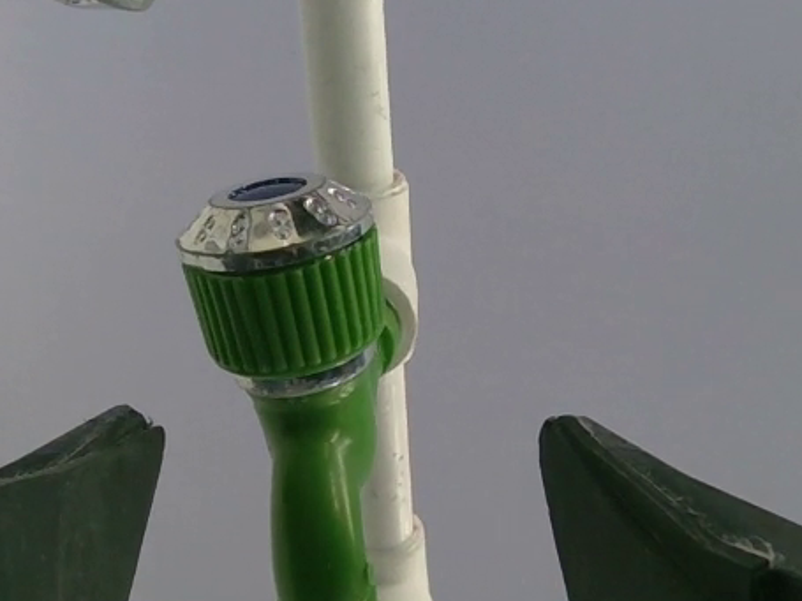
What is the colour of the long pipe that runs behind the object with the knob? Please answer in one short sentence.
The pipe is white.

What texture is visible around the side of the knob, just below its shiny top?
Vertical ridges

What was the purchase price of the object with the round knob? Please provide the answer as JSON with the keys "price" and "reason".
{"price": null, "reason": "The purchase price cannot be determined from the photo."}

How far from the camera would you say the green tap at (x=304, y=425) is? Roughly is fine. Reply in plain English.
The green tap at (x=304, y=425) appears at a camera distance of 15 centimeters.

